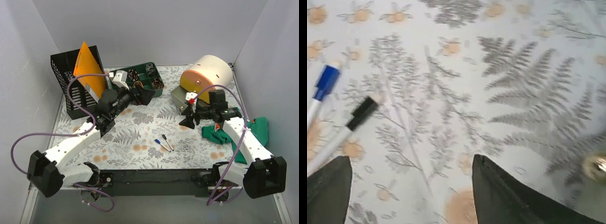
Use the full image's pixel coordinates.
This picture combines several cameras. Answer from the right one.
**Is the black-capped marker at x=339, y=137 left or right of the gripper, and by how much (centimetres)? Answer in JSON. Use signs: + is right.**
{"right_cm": -6.4}

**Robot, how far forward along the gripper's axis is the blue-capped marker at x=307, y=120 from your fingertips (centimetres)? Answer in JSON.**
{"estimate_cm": 11.7}

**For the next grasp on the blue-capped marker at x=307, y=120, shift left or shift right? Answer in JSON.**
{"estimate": "left"}

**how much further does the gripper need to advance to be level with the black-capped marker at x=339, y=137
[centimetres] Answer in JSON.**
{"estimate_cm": 10.4}

